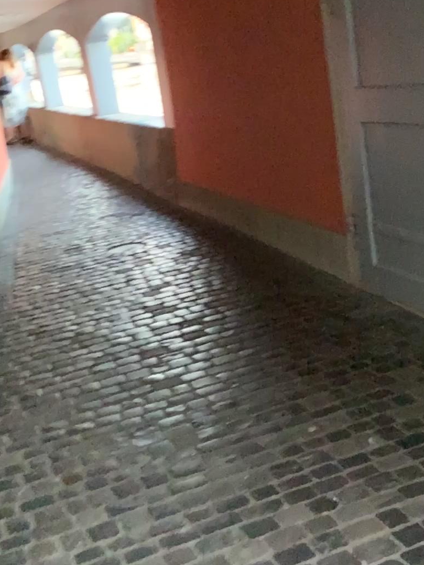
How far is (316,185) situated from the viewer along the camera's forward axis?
4773 mm

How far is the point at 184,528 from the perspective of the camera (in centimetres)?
258

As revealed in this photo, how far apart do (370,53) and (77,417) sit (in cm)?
203

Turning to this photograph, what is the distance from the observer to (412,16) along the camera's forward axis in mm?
3510

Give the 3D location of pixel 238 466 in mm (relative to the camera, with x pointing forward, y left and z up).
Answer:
(2887, -88, -596)

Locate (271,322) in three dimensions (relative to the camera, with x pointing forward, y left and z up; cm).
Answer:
(420, -29, -19)

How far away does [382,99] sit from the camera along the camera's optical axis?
3.89 meters

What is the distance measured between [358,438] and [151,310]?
1.87m

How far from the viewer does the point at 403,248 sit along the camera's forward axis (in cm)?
404

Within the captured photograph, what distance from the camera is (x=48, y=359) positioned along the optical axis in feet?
13.5

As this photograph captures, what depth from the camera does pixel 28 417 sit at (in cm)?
351

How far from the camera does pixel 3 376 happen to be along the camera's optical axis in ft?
13.1

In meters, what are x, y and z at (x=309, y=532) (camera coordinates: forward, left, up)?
(2.47, -0.27, -0.69)

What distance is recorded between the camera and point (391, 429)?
2.98 m
